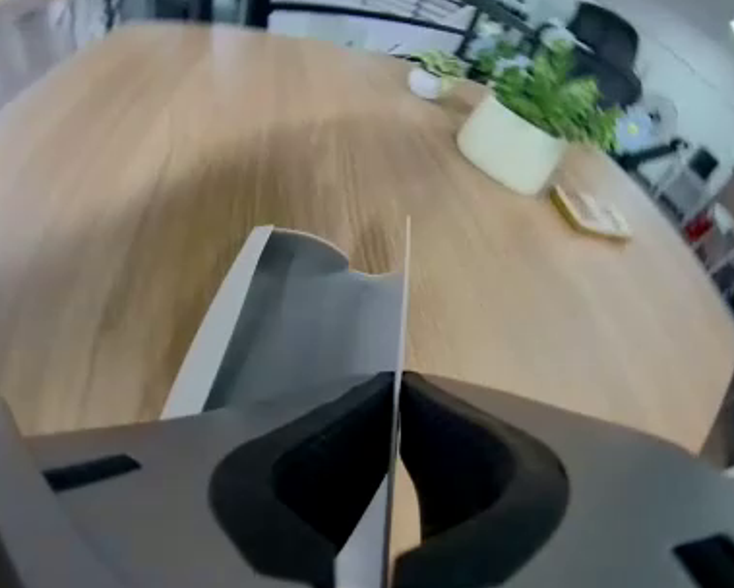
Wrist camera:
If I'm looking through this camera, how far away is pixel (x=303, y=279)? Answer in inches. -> The camera is 6.9 inches from pixel (x=303, y=279).
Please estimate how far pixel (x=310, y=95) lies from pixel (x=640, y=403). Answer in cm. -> ~47.3 centimeters
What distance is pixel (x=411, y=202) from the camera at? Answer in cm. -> 24.3 centimeters from the camera.
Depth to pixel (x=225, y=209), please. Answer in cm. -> Approximately 18.8 centimeters.
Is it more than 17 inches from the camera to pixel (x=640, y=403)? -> no
